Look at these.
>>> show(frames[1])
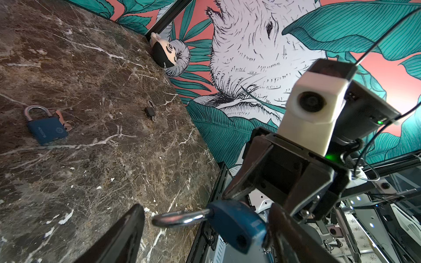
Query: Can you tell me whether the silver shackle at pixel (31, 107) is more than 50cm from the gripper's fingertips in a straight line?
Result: No.
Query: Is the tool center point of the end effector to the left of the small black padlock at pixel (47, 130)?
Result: No.
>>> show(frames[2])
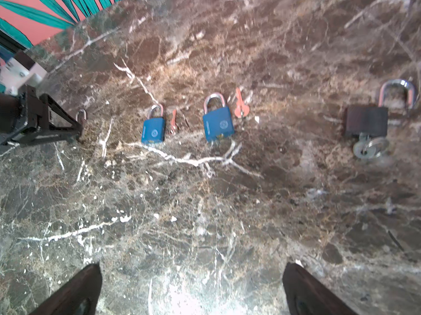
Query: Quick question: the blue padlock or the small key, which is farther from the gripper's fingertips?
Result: The small key.
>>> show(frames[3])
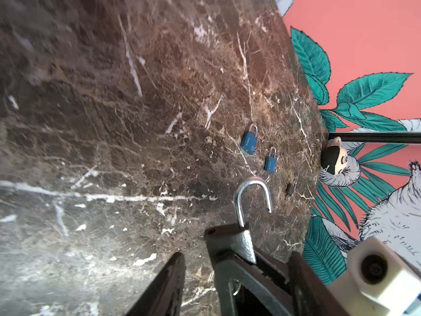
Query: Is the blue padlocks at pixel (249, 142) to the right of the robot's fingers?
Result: Yes.
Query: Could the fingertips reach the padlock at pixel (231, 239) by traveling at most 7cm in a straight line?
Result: Yes.
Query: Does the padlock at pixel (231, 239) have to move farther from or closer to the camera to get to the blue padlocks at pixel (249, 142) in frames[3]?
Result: Farther.
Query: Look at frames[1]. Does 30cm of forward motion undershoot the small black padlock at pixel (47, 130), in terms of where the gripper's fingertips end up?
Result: No.
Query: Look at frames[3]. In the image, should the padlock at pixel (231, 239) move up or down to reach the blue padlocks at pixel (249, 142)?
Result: Up.
